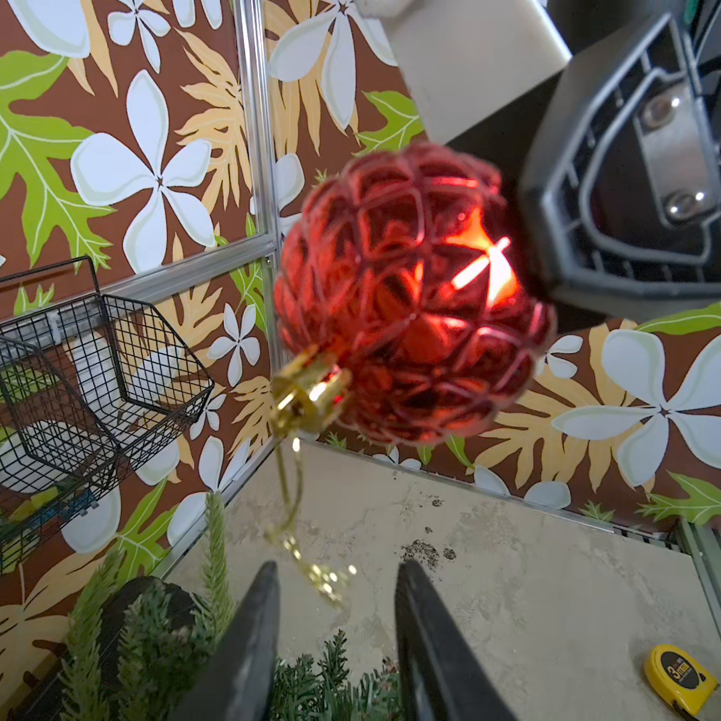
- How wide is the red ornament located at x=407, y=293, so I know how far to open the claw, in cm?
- 4.1 centimetres.
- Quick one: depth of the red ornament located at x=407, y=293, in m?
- 0.061 metres.
